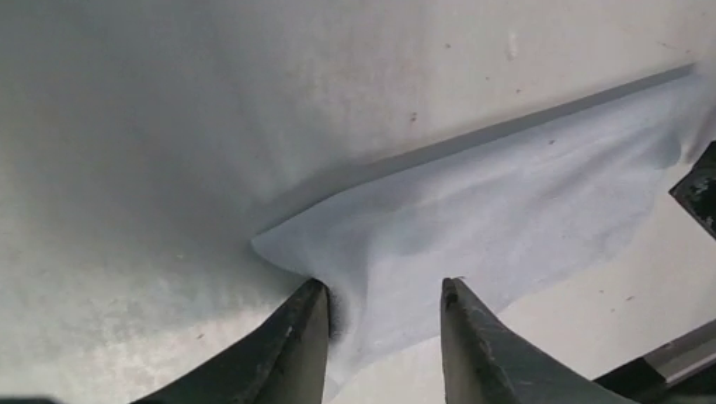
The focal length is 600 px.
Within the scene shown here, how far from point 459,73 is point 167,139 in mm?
63

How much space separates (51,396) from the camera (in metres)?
0.132

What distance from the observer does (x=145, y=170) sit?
11.1 centimetres

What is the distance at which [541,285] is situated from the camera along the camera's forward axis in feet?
0.654

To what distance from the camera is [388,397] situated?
0.198 meters

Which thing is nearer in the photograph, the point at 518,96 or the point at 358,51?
the point at 358,51

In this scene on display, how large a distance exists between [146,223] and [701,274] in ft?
0.804

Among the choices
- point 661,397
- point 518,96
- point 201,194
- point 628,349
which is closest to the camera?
point 201,194

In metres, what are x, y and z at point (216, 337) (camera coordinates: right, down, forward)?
(-0.034, 0.032, 0.145)

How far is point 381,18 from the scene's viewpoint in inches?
4.55

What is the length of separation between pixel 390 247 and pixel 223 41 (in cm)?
6.9

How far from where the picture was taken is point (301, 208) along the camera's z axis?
13.3 cm

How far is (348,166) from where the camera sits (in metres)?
0.133

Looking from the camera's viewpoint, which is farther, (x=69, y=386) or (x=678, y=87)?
(x=678, y=87)

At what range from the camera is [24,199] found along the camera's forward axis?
0.342 ft

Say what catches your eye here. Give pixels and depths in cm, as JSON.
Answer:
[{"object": "cloth", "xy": [518, 211], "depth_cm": 16.7}, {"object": "table", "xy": [69, 90], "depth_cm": 9.8}]

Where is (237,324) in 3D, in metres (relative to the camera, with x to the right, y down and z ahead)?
(-0.029, 0.030, 0.145)
